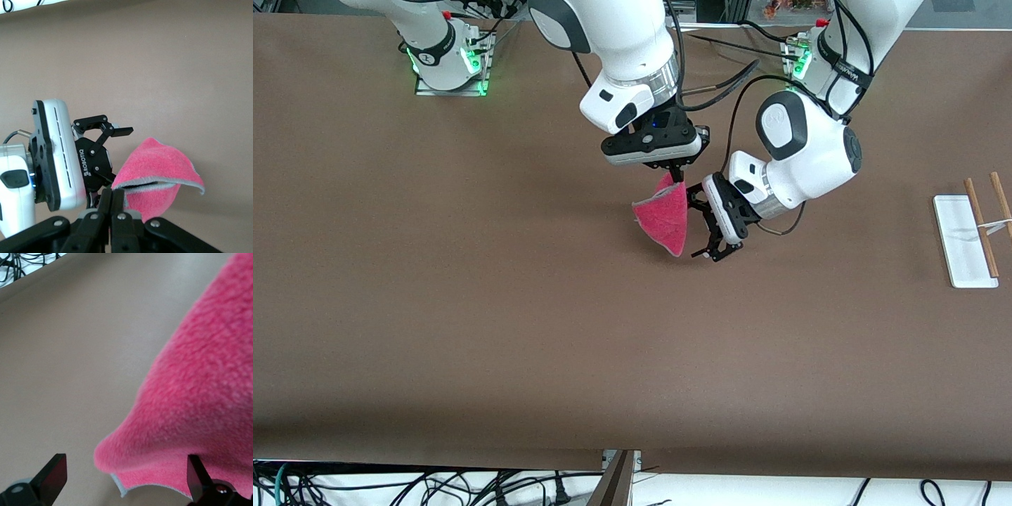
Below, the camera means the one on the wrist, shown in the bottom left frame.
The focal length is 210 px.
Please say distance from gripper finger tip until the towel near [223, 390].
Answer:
Measured at the fingertips, my distance to the towel near [223, 390] is 10.1 centimeters.
